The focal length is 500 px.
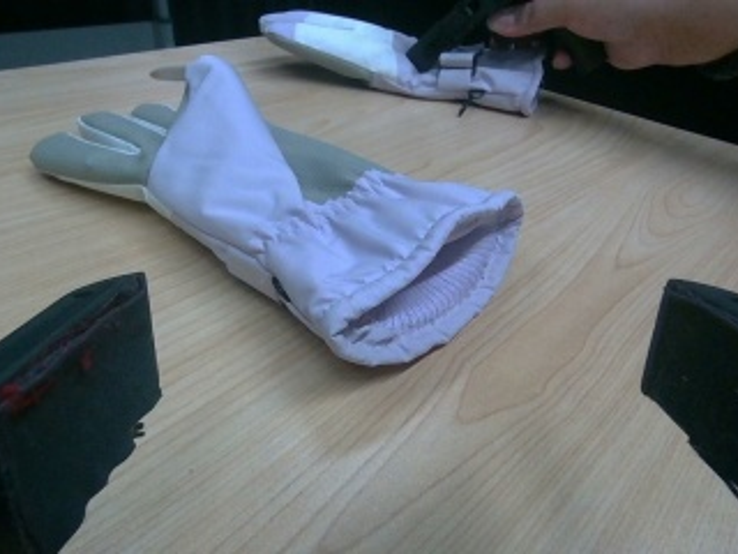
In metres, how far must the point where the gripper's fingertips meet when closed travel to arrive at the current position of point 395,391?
0.06

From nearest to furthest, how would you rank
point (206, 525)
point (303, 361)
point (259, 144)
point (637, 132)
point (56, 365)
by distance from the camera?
point (56, 365)
point (206, 525)
point (303, 361)
point (259, 144)
point (637, 132)

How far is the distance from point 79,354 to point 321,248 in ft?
0.37

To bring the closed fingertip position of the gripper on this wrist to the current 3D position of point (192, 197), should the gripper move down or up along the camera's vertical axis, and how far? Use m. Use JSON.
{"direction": "up", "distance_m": 0.040}

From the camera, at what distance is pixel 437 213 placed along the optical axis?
18.1 centimetres

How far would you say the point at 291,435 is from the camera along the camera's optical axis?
15.1cm

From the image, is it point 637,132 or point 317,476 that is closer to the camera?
point 317,476

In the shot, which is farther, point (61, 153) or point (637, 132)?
point (637, 132)

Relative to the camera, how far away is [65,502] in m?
0.06

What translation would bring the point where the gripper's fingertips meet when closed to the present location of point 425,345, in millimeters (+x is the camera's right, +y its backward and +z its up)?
(14, -64, -16)

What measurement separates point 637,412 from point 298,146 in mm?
190

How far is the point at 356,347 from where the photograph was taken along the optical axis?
0.516ft

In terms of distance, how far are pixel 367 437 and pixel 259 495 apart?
0.118 feet

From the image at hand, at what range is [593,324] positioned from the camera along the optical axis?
0.20 meters

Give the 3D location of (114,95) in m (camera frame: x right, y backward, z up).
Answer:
(-0.198, -0.380, 0.140)

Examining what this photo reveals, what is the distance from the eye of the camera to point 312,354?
17.8 centimetres

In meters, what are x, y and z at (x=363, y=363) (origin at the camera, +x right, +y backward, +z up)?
(-0.002, -0.159, -0.027)

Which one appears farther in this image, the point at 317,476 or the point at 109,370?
the point at 317,476

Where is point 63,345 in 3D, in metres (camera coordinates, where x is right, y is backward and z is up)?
(-0.041, -0.065, -0.009)

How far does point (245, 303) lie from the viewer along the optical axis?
0.20 meters

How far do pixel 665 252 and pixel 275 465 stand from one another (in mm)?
218

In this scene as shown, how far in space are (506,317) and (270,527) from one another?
0.12m

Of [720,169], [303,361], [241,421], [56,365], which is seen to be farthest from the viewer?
[720,169]

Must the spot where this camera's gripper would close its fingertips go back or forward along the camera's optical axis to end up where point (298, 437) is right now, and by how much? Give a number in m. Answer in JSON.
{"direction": "forward", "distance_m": 0.036}

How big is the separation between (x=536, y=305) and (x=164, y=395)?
0.15 m

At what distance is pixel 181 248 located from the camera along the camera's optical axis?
0.732 ft

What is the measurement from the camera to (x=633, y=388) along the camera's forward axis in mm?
178
